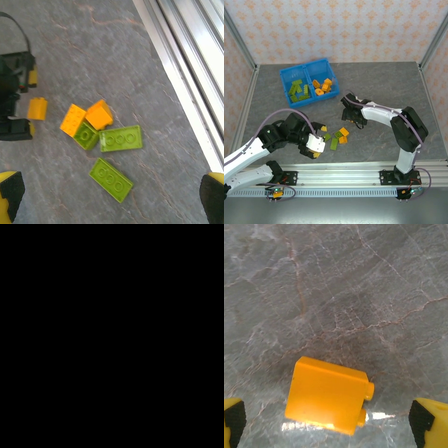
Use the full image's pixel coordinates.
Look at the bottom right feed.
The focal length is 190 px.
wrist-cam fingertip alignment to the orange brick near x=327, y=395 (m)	0.000 to the left and 0.003 up
